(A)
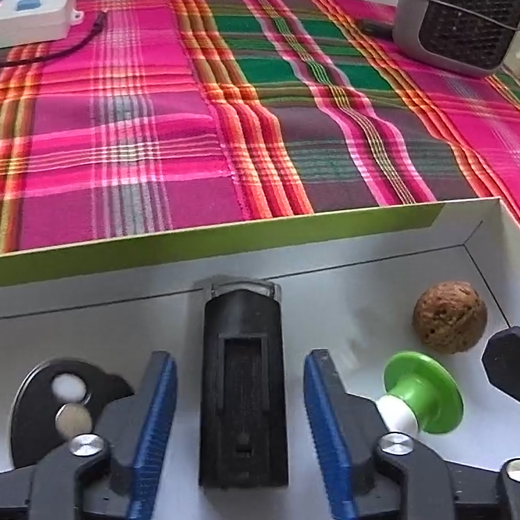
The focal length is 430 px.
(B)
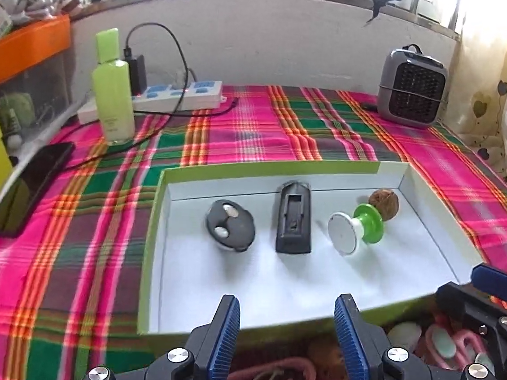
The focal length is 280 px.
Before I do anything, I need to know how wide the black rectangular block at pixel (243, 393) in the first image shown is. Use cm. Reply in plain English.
Approximately 2.4cm.
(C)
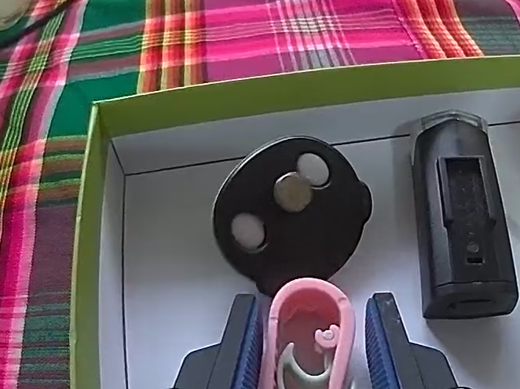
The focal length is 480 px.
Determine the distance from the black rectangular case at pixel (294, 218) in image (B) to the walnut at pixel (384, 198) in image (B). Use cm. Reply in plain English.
It comes to 8.4cm.
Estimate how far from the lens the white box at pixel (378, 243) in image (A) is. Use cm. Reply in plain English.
Somewhere near 16.6cm.
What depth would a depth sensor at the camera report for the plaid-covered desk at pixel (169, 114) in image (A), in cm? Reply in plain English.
Maybe 21.2cm.
